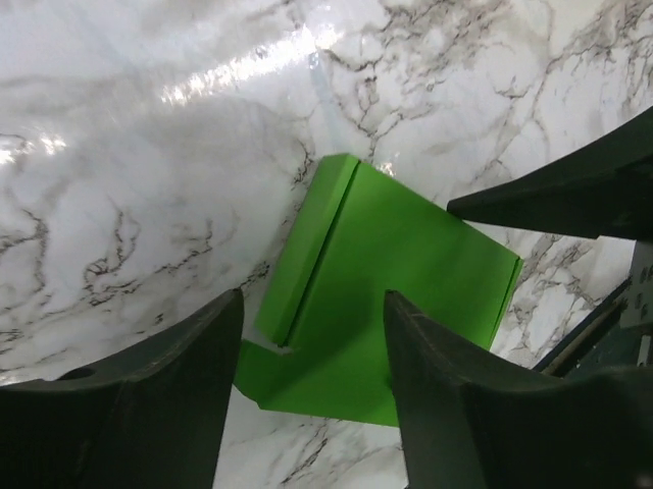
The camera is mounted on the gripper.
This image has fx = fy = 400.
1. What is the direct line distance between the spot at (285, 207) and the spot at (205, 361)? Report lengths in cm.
8.6
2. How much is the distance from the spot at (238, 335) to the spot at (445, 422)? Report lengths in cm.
8.6
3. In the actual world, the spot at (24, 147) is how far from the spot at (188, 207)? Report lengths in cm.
5.4
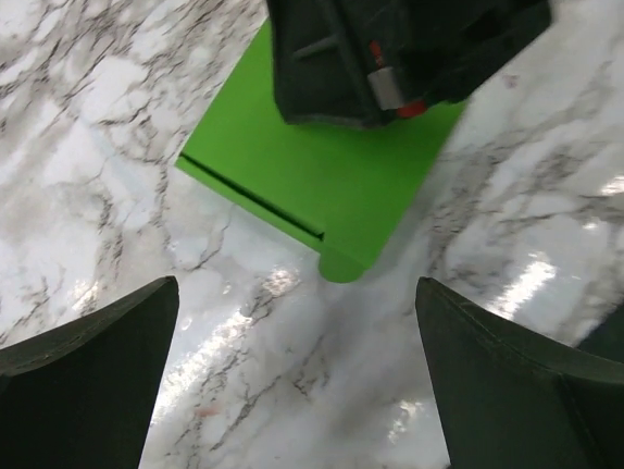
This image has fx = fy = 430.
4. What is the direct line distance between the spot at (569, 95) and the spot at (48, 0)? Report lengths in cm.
29.3
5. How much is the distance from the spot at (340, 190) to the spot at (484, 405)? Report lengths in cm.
10.5
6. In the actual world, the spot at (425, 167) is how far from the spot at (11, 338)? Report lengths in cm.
22.4
